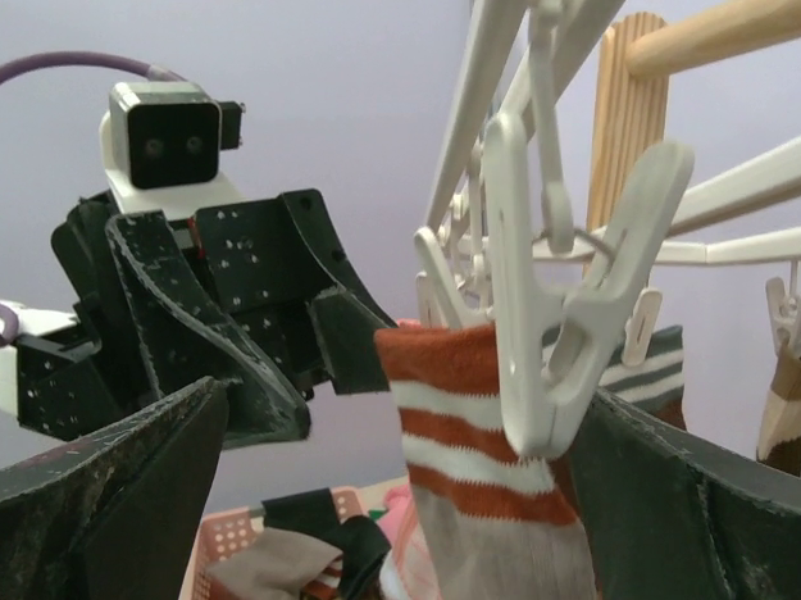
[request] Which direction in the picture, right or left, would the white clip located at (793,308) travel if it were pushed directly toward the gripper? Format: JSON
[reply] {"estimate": "left"}
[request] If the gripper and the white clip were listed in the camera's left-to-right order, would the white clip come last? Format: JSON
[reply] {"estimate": "yes"}
